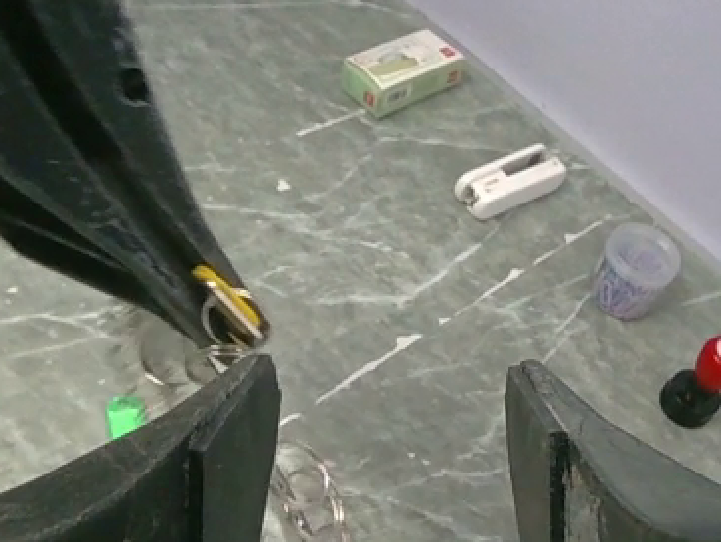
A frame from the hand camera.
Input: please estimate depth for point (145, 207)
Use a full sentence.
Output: From the lens, point (145, 207) is about 20.6 cm away.
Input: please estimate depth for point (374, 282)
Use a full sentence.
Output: From the lens, point (374, 282) is about 61.3 cm away.
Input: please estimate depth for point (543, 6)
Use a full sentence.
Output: From the lens, point (543, 6) is about 74.4 cm away.
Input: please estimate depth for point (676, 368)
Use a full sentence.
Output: From the lens, point (676, 368) is about 60.1 cm away.
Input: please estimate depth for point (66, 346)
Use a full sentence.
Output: From the lens, point (66, 346) is about 54.2 cm away.
